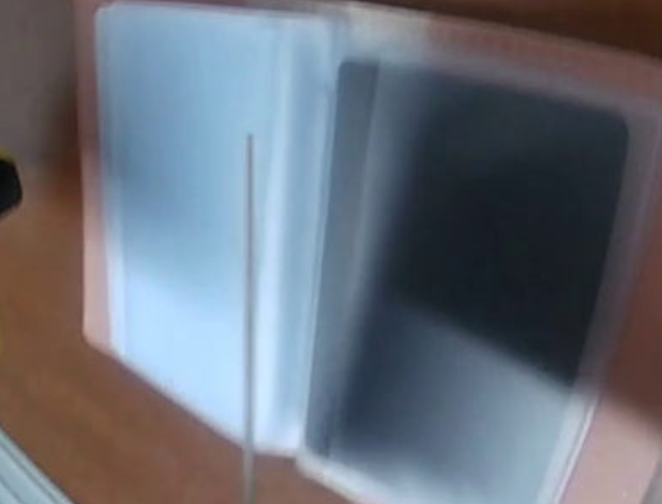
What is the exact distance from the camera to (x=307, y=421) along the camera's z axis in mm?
158

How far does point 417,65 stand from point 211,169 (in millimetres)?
52

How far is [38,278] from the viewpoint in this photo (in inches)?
8.92

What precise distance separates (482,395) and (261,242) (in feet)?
0.176

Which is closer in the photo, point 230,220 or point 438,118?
point 438,118

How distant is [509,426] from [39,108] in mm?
158

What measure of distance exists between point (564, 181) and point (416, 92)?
30 millimetres

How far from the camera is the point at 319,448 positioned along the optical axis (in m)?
0.159

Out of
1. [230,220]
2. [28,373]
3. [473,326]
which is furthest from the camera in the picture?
[28,373]

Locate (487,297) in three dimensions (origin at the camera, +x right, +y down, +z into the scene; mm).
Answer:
(27, 8, 123)

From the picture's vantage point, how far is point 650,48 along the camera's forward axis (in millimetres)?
100

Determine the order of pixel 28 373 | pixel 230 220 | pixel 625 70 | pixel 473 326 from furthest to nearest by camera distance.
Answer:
pixel 28 373, pixel 230 220, pixel 473 326, pixel 625 70

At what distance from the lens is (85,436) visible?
0.785 ft

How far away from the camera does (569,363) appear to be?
0.386ft

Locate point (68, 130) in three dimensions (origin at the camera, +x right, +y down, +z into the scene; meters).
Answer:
(-0.074, -0.034, 0.193)

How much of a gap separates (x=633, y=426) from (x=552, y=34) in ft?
0.223

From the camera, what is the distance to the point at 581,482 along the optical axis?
4.89 inches

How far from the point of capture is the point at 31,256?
0.226 metres

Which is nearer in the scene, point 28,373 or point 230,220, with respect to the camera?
point 230,220

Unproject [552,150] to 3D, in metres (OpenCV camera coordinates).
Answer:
(0.035, -0.015, 0.109)

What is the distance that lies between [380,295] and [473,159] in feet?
0.109

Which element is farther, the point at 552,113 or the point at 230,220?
the point at 230,220

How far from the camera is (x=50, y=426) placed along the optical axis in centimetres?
25.6
